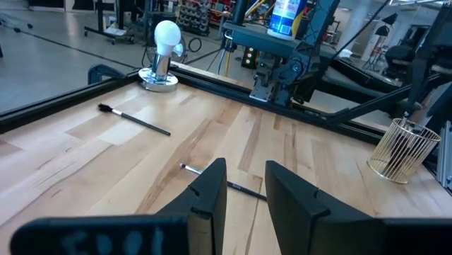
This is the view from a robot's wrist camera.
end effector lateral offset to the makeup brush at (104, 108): 240 millimeters left
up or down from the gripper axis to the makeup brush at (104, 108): down
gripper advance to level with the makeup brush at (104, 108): 310 millimeters
